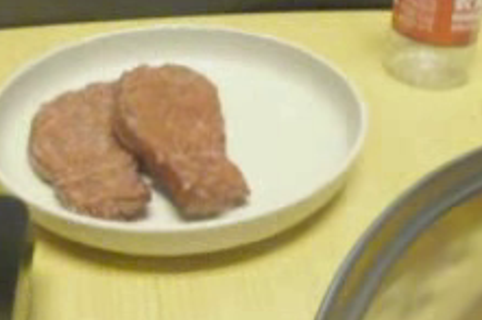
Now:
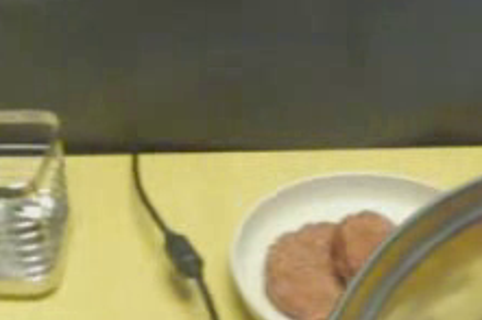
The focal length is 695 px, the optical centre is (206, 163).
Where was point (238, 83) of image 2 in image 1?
out of view
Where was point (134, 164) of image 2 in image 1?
out of view
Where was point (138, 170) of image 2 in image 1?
out of view
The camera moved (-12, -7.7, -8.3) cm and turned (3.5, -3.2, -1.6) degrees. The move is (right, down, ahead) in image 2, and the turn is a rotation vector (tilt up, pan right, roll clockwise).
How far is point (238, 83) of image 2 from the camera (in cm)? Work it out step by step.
In image 1: out of view, so can't triangulate
Depth by eye ≈ 60.0 cm
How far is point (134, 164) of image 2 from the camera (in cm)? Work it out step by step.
In image 1: out of view, so can't triangulate
Depth by eye ≈ 61.2 cm
